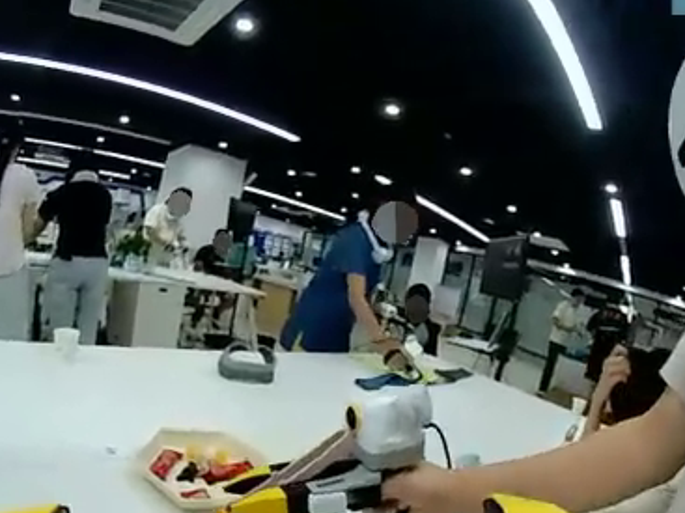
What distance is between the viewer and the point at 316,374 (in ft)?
4.238

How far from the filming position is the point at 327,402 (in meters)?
1.046

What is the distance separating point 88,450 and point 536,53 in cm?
303.0

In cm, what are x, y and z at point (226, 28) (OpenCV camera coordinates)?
(-81.4, -186.8, 270.0)

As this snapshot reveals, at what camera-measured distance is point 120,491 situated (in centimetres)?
41.1

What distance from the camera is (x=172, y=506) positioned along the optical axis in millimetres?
425

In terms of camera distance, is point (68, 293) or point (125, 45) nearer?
point (68, 293)

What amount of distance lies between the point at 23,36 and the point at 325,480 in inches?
159.15

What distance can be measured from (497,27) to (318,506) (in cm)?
271.4

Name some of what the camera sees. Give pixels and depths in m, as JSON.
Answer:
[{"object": "tray", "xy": [196, 467], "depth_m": 0.525}]

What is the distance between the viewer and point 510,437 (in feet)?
3.499

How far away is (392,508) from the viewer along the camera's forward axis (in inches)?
12.40

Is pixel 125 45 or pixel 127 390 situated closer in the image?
pixel 127 390

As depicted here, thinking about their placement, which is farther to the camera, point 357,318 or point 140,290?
point 140,290

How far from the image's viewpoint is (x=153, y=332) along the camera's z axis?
108.88 inches

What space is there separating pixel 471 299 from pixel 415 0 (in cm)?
448.6

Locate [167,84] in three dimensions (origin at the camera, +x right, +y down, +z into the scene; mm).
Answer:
(-1651, -1803, 3437)

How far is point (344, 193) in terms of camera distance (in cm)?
605.8
